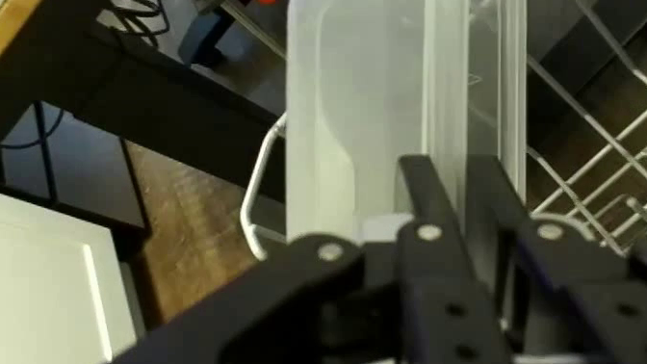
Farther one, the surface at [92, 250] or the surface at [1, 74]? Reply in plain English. The surface at [92, 250] is further away.
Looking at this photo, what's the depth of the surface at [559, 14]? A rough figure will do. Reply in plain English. 1.2 meters, roughly.
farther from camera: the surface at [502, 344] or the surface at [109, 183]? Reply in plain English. The surface at [109, 183], by depth.
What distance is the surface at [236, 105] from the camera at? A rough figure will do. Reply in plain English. It's 0.7 meters away.
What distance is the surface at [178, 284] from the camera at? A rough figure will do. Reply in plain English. About 1.5 meters.
